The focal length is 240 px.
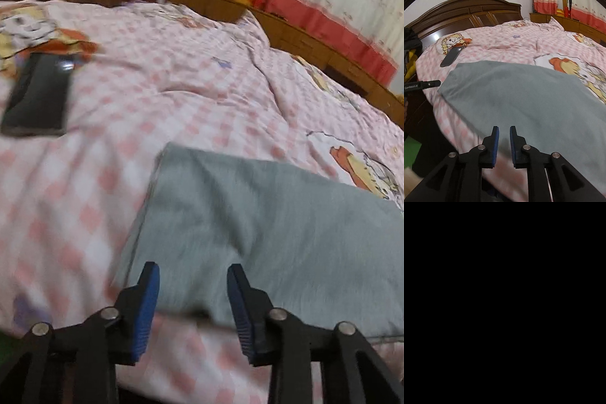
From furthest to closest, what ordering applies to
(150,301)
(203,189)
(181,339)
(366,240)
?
(366,240) → (203,189) → (181,339) → (150,301)

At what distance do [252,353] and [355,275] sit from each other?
0.200 meters

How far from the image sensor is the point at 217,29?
697 mm

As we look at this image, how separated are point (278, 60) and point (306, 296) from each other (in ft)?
2.737

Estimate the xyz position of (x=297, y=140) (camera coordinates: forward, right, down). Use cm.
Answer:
(37.3, 16.6, -10.6)

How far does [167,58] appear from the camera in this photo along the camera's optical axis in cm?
38.6

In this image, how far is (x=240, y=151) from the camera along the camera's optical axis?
250 mm

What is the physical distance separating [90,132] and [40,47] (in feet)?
0.672

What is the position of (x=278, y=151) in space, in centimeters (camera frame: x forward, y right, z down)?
(27.7, 9.5, -6.2)

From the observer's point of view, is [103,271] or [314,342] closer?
[314,342]

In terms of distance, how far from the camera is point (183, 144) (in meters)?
0.220

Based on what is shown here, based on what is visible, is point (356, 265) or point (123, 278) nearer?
point (123, 278)

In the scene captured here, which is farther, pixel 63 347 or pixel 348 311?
pixel 348 311

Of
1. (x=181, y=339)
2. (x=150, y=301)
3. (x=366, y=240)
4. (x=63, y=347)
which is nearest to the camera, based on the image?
(x=63, y=347)

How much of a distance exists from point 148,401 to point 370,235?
0.284 meters

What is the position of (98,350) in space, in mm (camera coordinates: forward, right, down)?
(56, -31, 45)

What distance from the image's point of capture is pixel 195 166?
200mm

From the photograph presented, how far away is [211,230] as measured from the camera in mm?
179

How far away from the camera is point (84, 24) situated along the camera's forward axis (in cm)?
33.7

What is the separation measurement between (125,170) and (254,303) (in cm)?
14.0

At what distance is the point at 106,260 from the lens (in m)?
0.152

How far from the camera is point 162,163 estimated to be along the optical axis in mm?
189

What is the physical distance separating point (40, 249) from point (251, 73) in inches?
20.67
